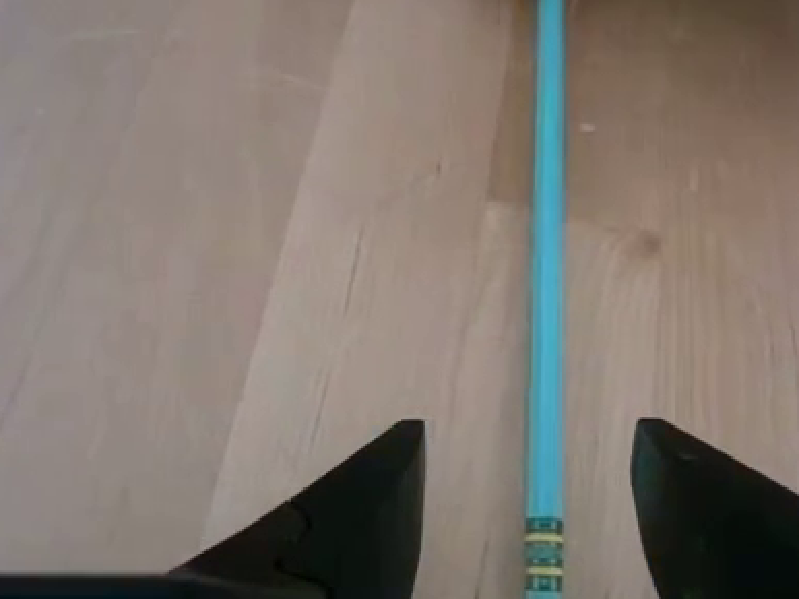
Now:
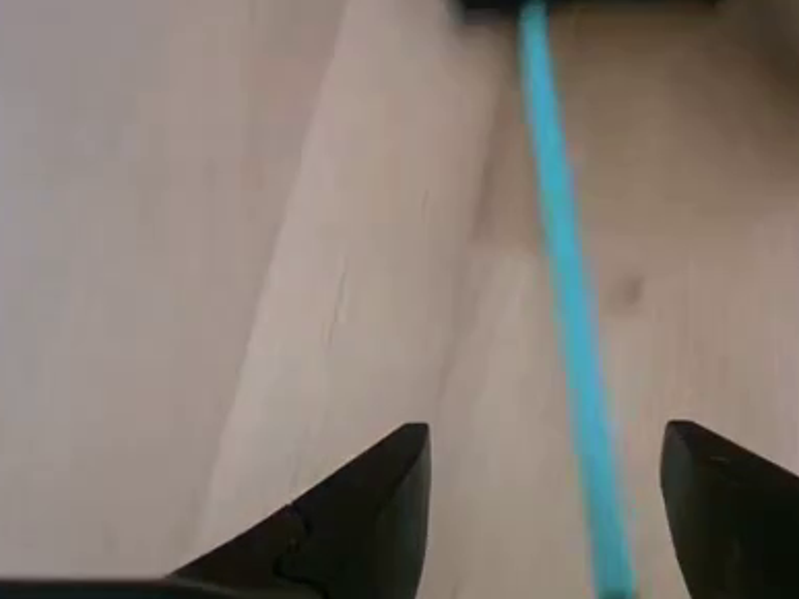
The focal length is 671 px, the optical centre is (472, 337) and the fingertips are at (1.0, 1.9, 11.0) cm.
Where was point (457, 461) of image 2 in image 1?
[474, 435]
